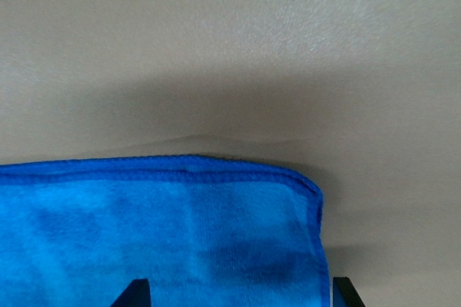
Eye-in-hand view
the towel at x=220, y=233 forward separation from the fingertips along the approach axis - 8 mm.
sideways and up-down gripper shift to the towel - 12 mm left; 25 mm up.
